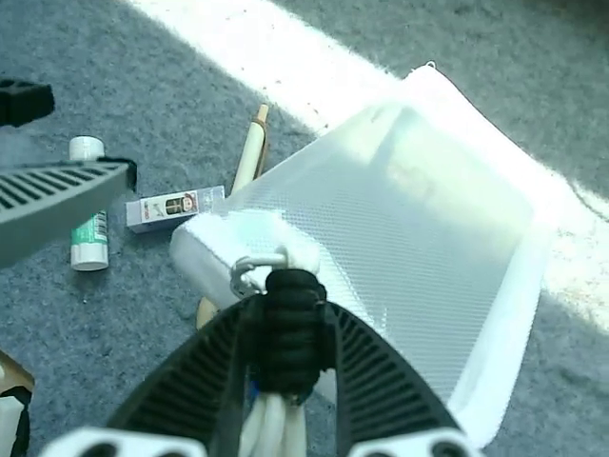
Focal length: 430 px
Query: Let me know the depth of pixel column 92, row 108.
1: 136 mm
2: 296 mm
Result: 2
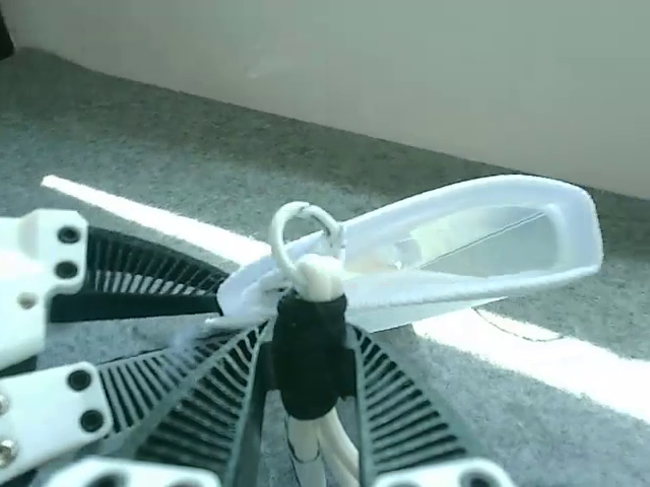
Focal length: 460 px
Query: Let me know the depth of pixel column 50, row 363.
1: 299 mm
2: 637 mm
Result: 1
